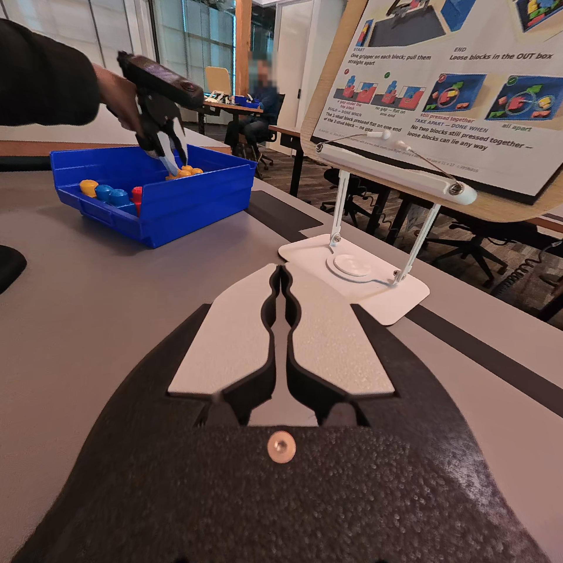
- distance camera to pixel 255,422: 19 cm
- distance camera to pixel 208,75: 280 cm
- distance camera to pixel 372,374: 7 cm
- distance camera to pixel 364,233: 54 cm
